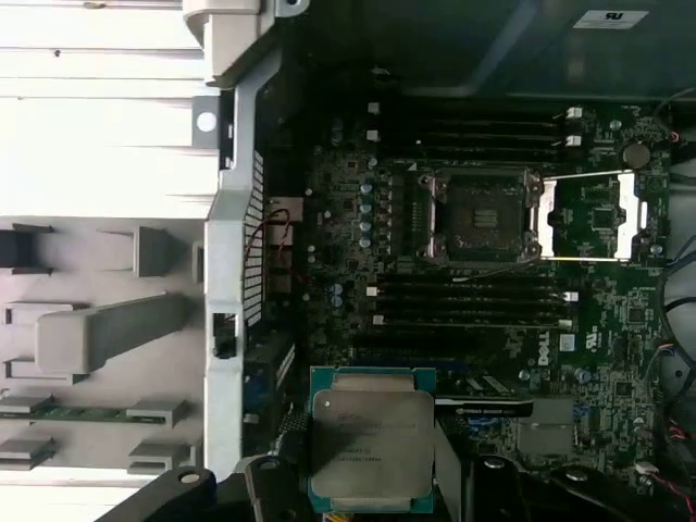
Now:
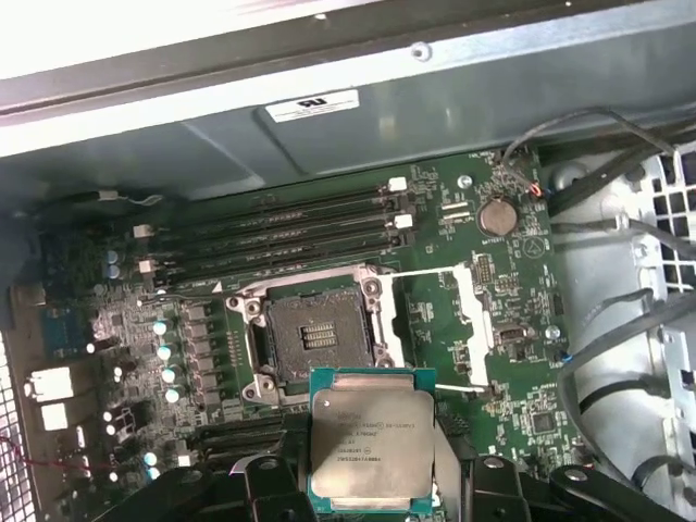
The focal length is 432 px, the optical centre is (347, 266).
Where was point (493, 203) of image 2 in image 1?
[634, 144]
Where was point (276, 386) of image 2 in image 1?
[446, 250]
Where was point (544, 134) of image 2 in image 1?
[682, 100]
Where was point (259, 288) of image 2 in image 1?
[446, 173]
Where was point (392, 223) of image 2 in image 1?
[561, 142]
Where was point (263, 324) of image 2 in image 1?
[445, 201]
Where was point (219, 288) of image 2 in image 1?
[414, 168]
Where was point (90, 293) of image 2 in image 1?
[309, 151]
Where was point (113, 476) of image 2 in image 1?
[306, 297]
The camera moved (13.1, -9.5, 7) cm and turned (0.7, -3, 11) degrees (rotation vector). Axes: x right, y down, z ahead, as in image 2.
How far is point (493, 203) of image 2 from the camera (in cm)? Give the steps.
In image 1: (634, 144)
Lens distortion: small
Corrected for the turn = (634, 144) rotated by (-0.7, 3, -11) degrees = (637, 89)
Shift in x = 637 - 493 = 144 px
Pixels from centre = 637 - 347 = 290 px
Depth = (focal length · move right - pixels from centre · move ahead) / shift = (432 · 13.1 - 290 · 7) / 144 = (5659.2 - 2030) / 144 = 3629.2 / 144 = 25.2 cm
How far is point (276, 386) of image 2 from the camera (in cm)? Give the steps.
In image 1: (446, 250)
Lens distortion: small
Corrected for the turn = (446, 250) rotated by (-0.7, 3, -11) degrees = (465, 234)
Shift in x = 465 - 276 = 189 px
Pixels from centre = 465 - 347 = 118 px
Depth = (focal length · move right - pixels from centre · move ahead) / shift = (432 · 13.1 - 118 · 7) / 189 = (5659.2 - 826) / 189 = 4833.2 / 189 = 25.6 cm
